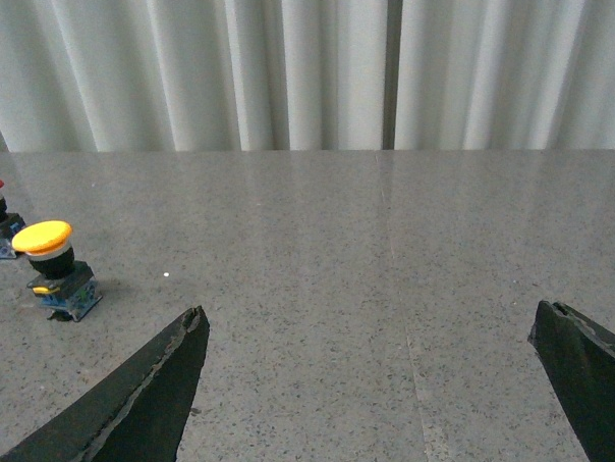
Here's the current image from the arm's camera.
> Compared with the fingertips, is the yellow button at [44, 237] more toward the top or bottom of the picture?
The yellow button at [44, 237] is nearer the top of the picture than the fingertips.
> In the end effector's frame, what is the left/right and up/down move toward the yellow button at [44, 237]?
Move the gripper 21.7 centimetres to the left and 8.6 centimetres down.
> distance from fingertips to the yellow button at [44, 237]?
I estimate 29.3 centimetres.
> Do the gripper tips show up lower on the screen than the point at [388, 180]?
Yes.
